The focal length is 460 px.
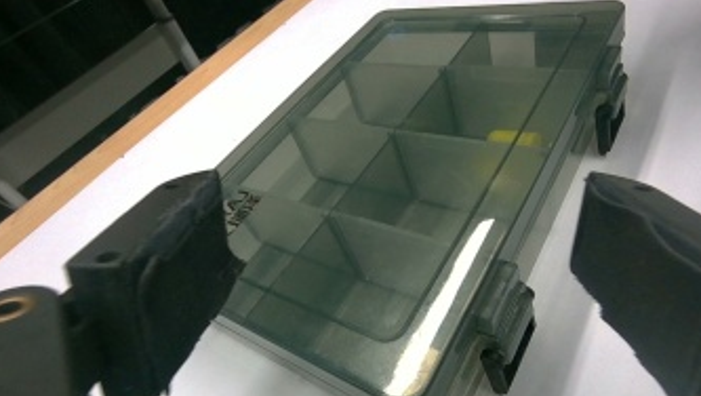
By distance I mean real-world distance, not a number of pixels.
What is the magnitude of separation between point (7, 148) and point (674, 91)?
1.69 metres

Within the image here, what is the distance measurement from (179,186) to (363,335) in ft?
0.20

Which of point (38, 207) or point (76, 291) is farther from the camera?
point (38, 207)

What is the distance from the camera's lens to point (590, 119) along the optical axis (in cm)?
18.5

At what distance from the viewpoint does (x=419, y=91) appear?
0.23 m

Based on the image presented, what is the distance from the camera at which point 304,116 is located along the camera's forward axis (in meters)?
0.22

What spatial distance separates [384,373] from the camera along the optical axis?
11.1 centimetres

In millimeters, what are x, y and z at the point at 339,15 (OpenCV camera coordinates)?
(-9, -165, 422)

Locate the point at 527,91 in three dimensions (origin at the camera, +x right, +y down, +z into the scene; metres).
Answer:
(0.075, -0.045, 0.192)

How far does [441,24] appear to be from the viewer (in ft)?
0.80

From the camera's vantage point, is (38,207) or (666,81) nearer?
(666,81)

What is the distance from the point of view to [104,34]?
1703 mm

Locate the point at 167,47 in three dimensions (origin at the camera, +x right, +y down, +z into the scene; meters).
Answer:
(-0.683, -0.562, 1.753)

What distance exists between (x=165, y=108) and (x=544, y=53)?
0.36m

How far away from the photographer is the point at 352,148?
0.21 m

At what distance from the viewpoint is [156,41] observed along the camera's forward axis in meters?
1.72

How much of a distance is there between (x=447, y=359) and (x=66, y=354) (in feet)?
0.28

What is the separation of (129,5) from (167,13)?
0.478 ft

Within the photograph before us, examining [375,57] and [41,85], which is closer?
[375,57]

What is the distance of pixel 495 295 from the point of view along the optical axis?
0.406ft

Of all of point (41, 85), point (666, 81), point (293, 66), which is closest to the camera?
point (666, 81)

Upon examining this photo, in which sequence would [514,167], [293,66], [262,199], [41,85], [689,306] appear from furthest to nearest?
[41,85], [293,66], [262,199], [514,167], [689,306]

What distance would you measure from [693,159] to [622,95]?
39 millimetres
